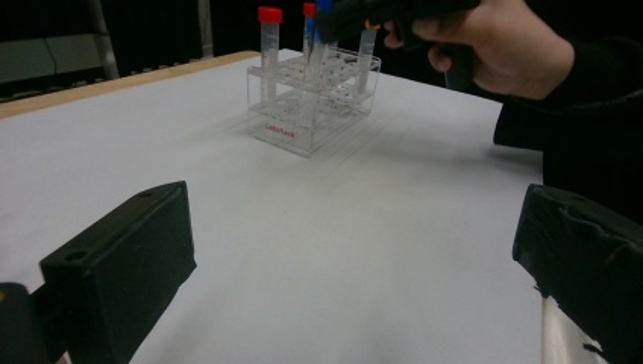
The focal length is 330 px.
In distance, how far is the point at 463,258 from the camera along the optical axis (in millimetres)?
236

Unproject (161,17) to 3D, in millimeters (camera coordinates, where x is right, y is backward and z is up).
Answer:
(-1067, -2183, 1103)

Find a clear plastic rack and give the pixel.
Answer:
(311,106)

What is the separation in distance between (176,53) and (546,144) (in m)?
2.57

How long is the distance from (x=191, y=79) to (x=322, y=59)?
8.95 inches

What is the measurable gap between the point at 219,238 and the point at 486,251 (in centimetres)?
19.5

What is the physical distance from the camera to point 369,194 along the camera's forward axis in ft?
0.95

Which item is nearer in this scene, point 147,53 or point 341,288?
point 341,288

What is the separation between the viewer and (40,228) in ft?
0.72

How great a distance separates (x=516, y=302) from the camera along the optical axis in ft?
0.68

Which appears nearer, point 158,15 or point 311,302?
point 311,302

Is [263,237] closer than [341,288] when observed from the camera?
No

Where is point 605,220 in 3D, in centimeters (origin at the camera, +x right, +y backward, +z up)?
(5.9, -6.8, -0.8)

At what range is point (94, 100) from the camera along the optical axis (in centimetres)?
39.4

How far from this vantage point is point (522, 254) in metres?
0.09

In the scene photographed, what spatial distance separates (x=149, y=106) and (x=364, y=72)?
0.26m

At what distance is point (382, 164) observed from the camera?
337 millimetres

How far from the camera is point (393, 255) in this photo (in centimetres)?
23.2
